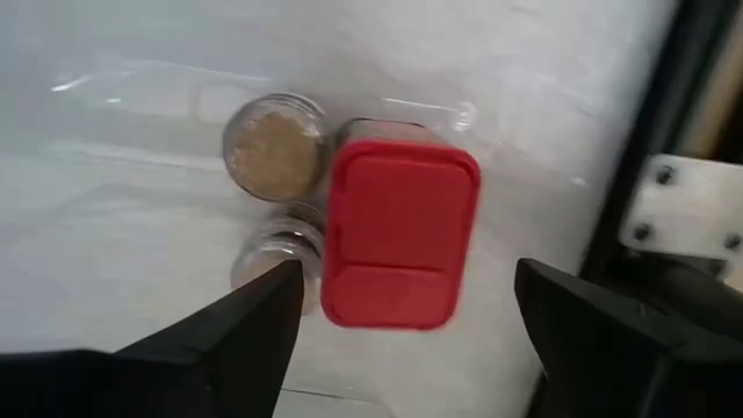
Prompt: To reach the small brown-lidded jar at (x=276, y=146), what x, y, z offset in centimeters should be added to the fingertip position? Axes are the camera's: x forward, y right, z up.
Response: (3.2, -4.9, 4.2)

